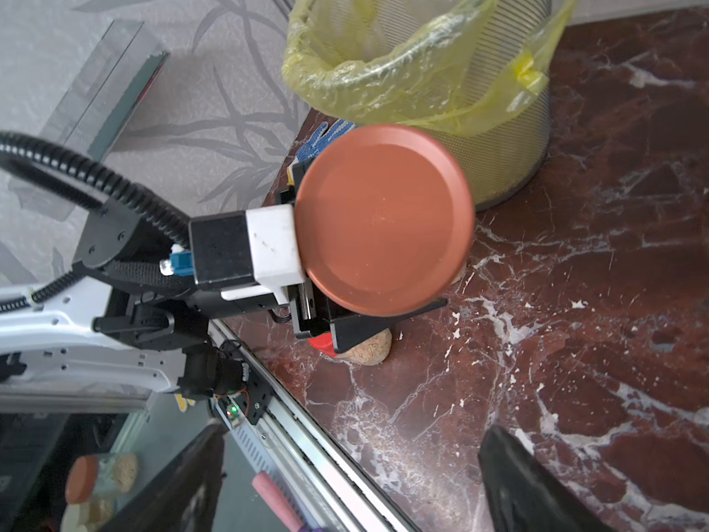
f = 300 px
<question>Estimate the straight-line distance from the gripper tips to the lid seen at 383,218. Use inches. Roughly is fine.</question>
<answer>Roughly 3 inches</answer>
